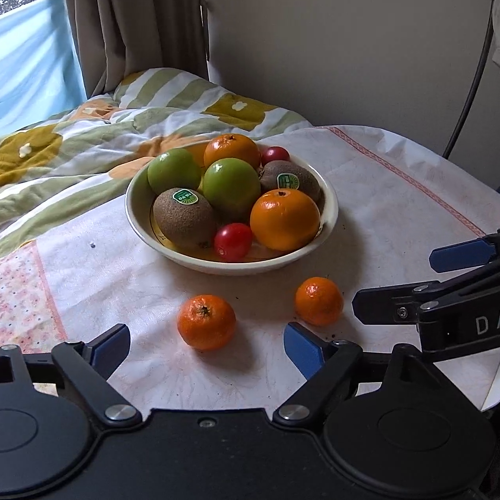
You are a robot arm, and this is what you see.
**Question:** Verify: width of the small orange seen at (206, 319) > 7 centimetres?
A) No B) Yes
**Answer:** A) No

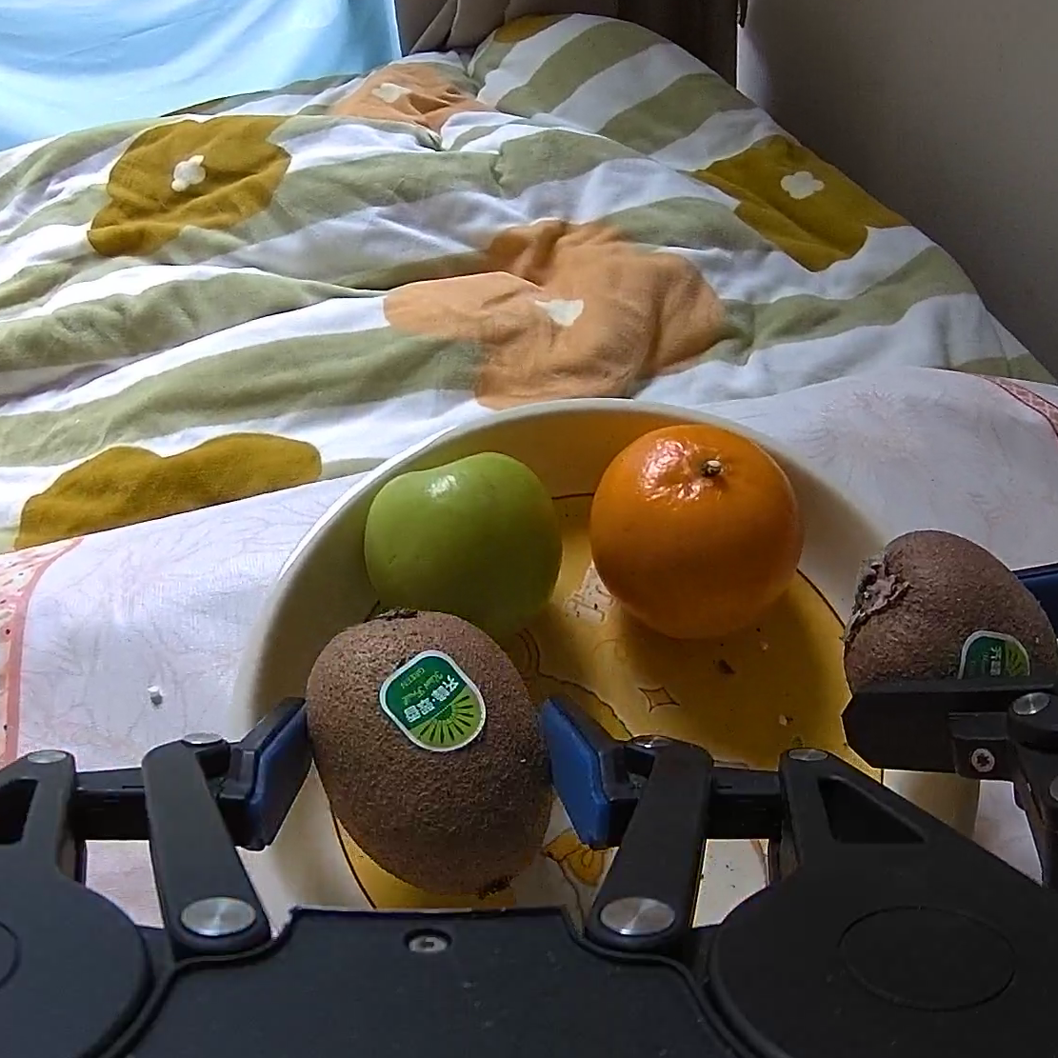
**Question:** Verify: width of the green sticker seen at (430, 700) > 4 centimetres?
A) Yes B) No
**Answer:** B) No

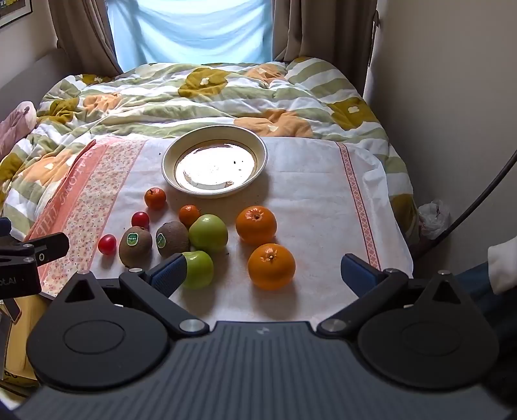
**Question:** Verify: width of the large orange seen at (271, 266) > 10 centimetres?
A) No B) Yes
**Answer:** A) No

